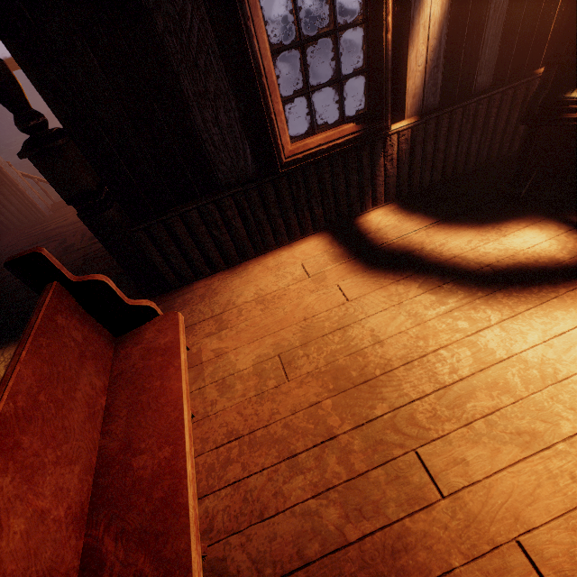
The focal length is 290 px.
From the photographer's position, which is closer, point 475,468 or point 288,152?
point 475,468

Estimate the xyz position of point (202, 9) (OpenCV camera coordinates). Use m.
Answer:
(-0.59, -1.93, 1.99)

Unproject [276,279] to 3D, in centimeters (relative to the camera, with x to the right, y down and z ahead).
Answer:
(-13, -9, 303)

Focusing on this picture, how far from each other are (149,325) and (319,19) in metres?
28.8

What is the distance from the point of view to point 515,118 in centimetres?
330

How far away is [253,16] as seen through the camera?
2.04m

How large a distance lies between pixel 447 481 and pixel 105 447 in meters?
1.90

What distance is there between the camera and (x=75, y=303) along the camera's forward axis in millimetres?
1922

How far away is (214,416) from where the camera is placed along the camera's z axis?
2.14 meters

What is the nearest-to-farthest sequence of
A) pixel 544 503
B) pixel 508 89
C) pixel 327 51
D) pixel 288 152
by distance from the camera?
pixel 544 503, pixel 288 152, pixel 508 89, pixel 327 51

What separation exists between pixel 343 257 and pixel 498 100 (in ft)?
7.80

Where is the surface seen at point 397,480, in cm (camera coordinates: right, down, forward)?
(61, 108, 163)

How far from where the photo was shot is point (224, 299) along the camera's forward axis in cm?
300

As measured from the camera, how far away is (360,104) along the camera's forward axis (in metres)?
9.35

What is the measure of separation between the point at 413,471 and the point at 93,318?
2286 mm

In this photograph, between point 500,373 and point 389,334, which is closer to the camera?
point 500,373

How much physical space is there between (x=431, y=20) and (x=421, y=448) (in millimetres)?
3352

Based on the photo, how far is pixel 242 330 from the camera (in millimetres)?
2656

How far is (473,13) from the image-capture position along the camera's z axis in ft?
8.30

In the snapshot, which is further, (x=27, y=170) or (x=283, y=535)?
(x=27, y=170)

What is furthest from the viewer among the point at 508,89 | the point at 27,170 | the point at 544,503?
the point at 27,170

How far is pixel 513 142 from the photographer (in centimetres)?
351

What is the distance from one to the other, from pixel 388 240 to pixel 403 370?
1.49 m
